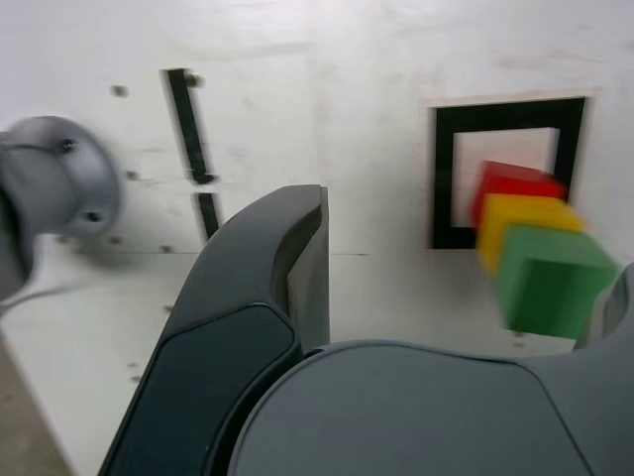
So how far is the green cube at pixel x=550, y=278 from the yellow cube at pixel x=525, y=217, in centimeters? 4.2 cm or so.
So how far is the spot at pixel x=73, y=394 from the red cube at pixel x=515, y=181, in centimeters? 52.9 cm or so.
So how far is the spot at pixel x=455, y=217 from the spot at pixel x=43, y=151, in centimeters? 31.9 cm or so.
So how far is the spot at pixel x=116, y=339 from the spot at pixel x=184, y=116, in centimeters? 26.1 cm or so.
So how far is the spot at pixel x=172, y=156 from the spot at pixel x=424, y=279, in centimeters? 22.5 cm or so.
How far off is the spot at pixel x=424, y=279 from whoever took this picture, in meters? Depth: 0.312 m.
